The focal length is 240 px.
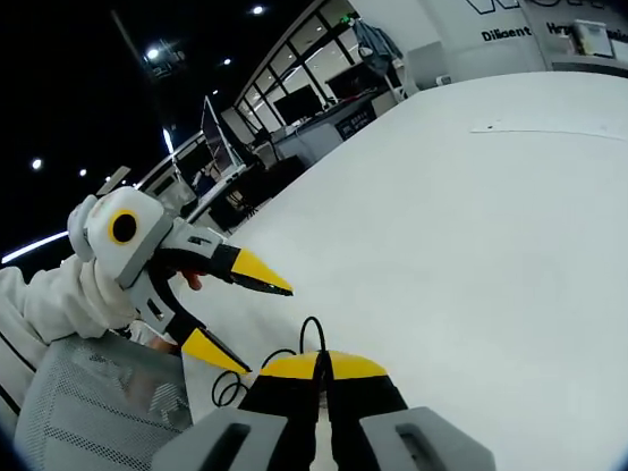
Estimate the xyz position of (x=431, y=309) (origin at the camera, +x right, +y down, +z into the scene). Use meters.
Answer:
(0.086, 0.054, 0.156)

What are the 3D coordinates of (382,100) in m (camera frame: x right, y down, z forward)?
(0.595, -1.179, 1.794)

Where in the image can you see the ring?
(311,333)

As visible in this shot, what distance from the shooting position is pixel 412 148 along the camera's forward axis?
40.5cm

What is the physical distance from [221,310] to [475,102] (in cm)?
70.7

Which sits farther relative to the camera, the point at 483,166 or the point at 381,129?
the point at 381,129

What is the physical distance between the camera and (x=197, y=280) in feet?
0.756

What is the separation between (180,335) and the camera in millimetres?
144

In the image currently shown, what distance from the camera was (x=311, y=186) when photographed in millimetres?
544

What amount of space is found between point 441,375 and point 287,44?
13.537ft

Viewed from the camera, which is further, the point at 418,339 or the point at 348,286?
the point at 348,286

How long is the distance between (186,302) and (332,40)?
3517 mm

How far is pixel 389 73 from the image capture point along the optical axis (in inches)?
65.82

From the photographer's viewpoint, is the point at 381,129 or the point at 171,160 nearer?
the point at 381,129

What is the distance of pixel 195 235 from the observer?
0.190 m

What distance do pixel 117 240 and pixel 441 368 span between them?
0.245 meters

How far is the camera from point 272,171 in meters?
2.217

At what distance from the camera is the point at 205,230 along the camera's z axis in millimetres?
193
